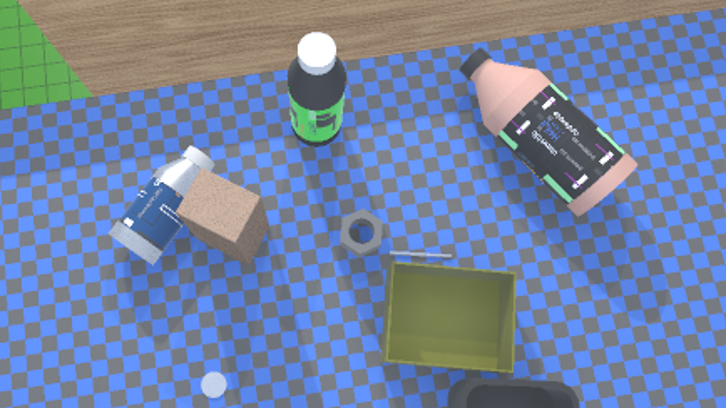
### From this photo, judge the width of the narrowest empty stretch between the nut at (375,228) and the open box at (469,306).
2 cm

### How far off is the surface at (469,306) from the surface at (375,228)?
12 cm

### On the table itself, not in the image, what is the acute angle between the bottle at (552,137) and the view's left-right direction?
47°

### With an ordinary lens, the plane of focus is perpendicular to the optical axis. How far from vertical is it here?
74°

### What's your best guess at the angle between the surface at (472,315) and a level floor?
0°

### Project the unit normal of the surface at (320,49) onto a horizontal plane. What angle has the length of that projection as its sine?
0°

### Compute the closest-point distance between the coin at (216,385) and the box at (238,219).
10 cm

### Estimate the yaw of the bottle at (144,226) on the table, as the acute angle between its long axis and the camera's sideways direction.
56°

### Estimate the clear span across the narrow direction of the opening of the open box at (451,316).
8 cm

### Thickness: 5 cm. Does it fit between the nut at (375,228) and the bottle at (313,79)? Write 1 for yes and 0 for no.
1

